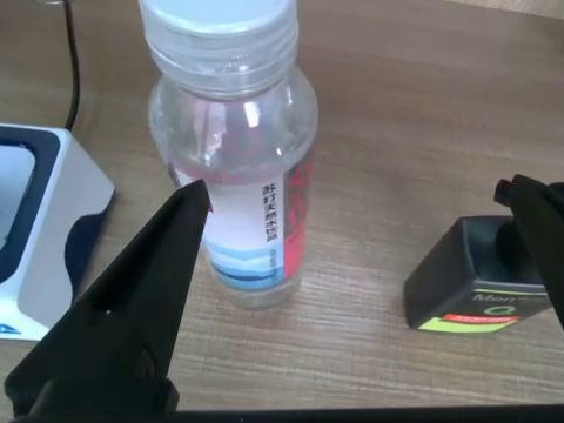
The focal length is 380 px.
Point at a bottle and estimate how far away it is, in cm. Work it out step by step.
Location: (235, 176)
Opposite edges: (161, 155), (312, 143)
Size in pixels = sqrt((312 - 161)^2 + (155 - 143)^2) = 151 px
Actual size: about 4.7 cm
Depth = focal length * actual size / size in pixels = 380 * 4.7 / 151 = 11.8 cm
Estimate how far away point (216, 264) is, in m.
0.184
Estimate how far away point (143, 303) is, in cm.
7.6
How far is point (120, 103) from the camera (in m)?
0.316
